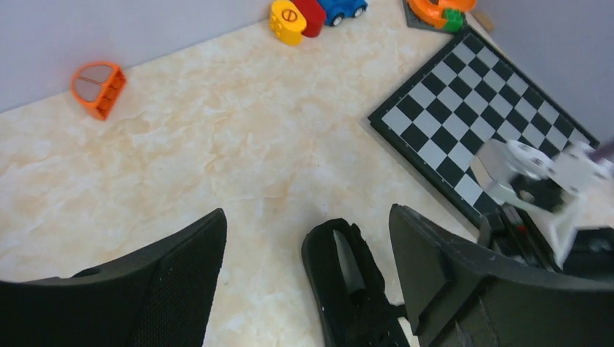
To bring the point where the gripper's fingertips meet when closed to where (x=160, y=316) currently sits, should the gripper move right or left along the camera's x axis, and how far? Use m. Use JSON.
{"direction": "left", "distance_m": 0.037}

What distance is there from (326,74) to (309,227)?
24.2cm

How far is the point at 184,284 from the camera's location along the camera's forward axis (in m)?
0.090

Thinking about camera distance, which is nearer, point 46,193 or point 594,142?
point 46,193

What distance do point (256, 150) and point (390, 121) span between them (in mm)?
199

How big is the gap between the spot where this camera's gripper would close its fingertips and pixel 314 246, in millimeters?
214

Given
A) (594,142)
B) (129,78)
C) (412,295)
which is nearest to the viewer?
(412,295)

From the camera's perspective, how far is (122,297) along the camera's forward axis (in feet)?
0.201

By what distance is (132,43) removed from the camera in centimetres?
38.3

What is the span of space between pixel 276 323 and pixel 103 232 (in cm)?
21.6

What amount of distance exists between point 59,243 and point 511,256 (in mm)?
415

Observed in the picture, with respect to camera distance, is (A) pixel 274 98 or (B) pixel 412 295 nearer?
(B) pixel 412 295

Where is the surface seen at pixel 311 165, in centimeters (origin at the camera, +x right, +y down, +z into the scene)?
(-0.1, -1.0, 42.7)

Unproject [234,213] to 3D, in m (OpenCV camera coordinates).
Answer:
(-0.094, 0.049, 0.381)

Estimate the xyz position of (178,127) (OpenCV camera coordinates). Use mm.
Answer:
(-171, -59, 400)

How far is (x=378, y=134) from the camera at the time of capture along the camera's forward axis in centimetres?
47.2

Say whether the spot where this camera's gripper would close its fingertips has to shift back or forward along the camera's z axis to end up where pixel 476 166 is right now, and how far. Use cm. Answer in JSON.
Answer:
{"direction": "forward", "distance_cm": 6.5}

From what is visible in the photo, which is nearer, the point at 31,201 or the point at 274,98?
the point at 31,201

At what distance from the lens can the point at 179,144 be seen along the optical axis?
39.3 cm

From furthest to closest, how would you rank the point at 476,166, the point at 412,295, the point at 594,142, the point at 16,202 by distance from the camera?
the point at 594,142, the point at 16,202, the point at 476,166, the point at 412,295

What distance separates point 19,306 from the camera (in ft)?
0.145

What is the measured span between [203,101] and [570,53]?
0.652 m

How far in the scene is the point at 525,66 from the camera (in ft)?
2.089

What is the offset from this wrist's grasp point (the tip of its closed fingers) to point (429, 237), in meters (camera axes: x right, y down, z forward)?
(0.040, 0.003, -0.041)

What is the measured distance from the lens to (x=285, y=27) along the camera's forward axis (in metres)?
0.461

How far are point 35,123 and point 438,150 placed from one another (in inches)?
20.47

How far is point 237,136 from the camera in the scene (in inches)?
16.34
